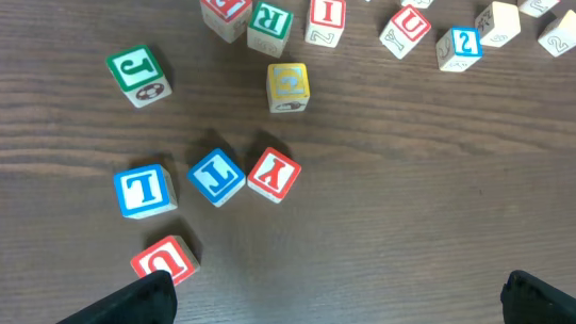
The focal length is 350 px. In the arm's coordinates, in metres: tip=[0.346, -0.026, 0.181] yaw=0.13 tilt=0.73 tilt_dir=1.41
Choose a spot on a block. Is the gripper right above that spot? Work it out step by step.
Block: pixel (133, 65)
Where the gripper would land: (274, 264)
Error right in the picture ≈ -0.111 m
Error up in the picture ≈ 0.139 m
Picture right, in the arm's axes = (cos(yaw), sin(yaw)) = (cos(0.13), sin(0.13)) = (0.992, 0.130)
Picture up, in the arm's axes = (-sin(yaw), cos(yaw)) = (-0.130, 0.992)
Move = error right * picture right + error up * picture up = -0.111 * (0.992, 0.130) + 0.139 * (-0.130, 0.992) = (-0.128, 0.123) m
New position = tip + move = (0.346, -0.026) + (-0.128, 0.123) = (0.218, 0.097) m
Length of the move = sqrt((-0.128)^2 + 0.123^2) = 0.178 m
Lined up (within 0.02 m)? 0.178 >= 0.02, so no
